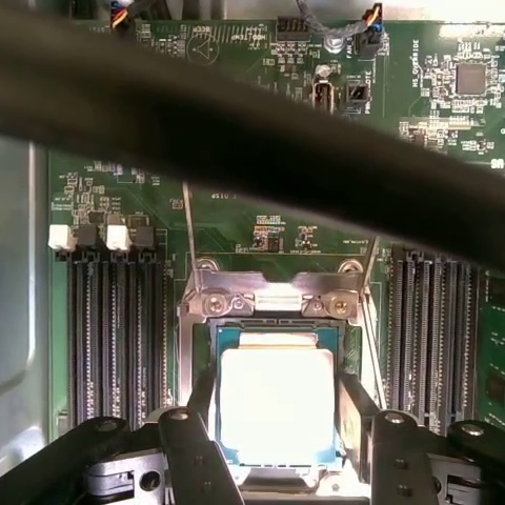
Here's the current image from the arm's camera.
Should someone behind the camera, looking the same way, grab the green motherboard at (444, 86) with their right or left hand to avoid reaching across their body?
Right
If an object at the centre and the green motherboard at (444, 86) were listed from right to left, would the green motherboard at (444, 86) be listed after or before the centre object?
Before
